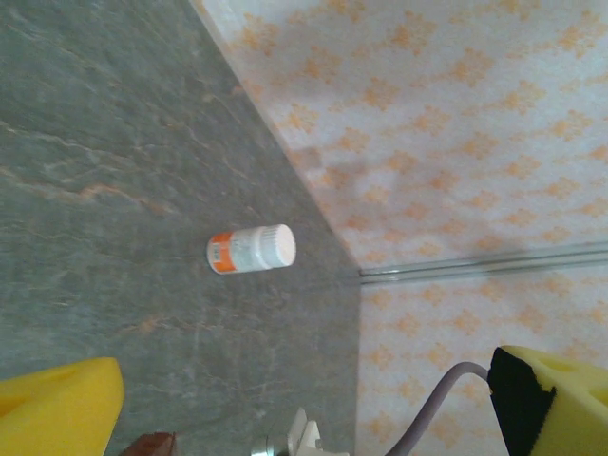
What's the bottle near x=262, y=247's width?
0.041 metres
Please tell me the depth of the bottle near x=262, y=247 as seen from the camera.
0.356 metres
